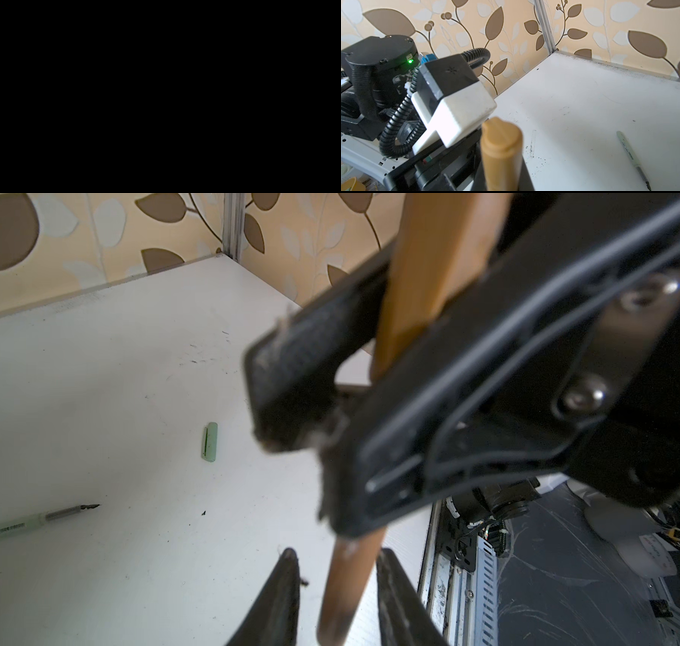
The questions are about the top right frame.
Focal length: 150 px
Operator: What distance along the pointing axis separates the jaws from the green pen seen at (633, 159)? A rough figure will do.
Robot: The gripper's remaining advance to be level with the green pen seen at (633, 159) is 15 cm.
Operator: Relative to the gripper, how far over to the left or right is the green pen seen at (633, 159)? A rough figure will do.
Robot: The sideways correction needed to align the end effector with the green pen seen at (633, 159) is 30 cm right.
